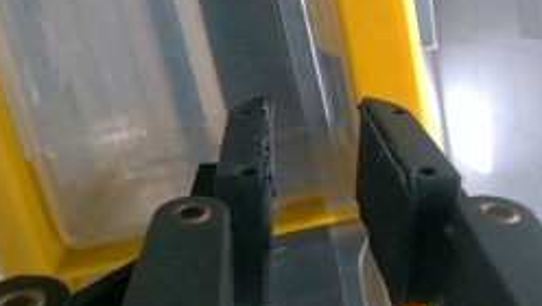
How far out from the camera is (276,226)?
10.4 cm

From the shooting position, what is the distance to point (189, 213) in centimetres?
7.4

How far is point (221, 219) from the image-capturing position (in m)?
0.071

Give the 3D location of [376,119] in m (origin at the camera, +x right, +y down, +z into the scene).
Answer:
(0.019, -0.006, 0.084)

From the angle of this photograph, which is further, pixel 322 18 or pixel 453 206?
pixel 322 18

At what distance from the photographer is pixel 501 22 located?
7.530 ft

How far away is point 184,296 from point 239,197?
0.078 feet

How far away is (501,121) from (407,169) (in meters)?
2.758

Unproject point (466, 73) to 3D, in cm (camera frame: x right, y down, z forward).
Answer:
(112.1, -45.8, 267.4)

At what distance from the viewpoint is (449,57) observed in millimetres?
2738

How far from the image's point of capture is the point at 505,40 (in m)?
2.312

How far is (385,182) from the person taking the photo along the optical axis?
3.15 inches

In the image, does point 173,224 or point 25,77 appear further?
point 25,77

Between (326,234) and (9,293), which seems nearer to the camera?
(9,293)

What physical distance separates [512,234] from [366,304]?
5.8cm

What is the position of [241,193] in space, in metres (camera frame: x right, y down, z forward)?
(-0.005, 0.006, 0.078)

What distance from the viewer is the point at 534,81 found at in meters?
2.229

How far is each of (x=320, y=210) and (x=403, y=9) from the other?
48mm

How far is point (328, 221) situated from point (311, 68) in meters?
0.032

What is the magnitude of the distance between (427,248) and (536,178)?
268.1cm

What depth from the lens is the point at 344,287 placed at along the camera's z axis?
0.120 m
